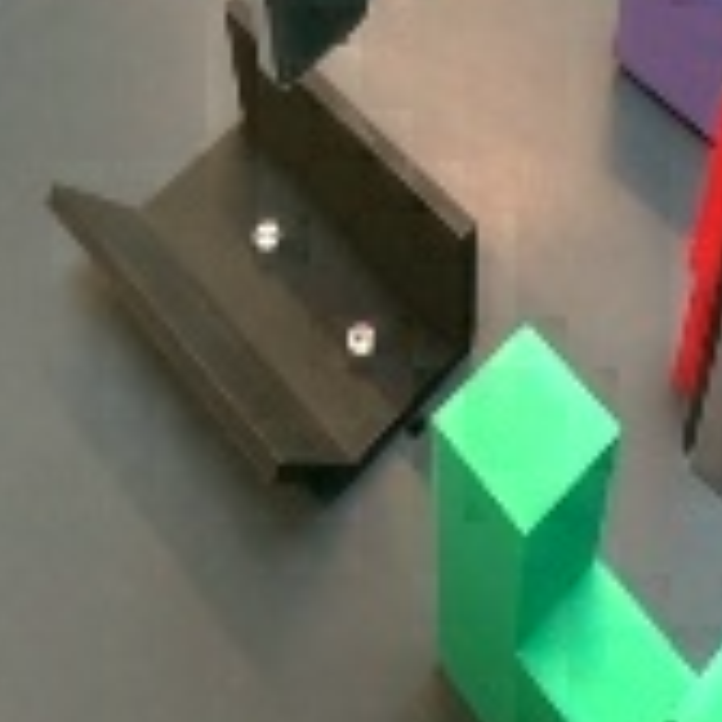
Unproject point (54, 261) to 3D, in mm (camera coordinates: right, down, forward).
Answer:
(-114, -28, 389)

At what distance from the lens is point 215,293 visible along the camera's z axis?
0.367m

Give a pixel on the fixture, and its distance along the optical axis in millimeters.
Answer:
(293, 273), 369 millimeters

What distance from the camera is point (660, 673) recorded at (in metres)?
0.240

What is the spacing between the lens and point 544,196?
38.5cm

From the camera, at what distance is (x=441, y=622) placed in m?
0.285

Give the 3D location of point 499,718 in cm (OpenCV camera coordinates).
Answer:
(4.0, 7.6, 28.0)

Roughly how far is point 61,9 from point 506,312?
227 mm

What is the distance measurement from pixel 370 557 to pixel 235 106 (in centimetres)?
16.7

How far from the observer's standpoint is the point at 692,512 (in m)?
0.320

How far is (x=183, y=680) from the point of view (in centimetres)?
30.9

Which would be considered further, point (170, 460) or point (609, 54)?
point (609, 54)

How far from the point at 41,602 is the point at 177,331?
0.078 metres

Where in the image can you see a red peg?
(718, 222)

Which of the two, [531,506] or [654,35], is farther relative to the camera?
[654,35]

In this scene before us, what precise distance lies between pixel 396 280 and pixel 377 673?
0.109 m

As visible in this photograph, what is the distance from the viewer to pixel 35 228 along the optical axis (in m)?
0.397

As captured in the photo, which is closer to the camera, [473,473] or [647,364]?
[473,473]

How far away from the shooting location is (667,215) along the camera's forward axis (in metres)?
0.377
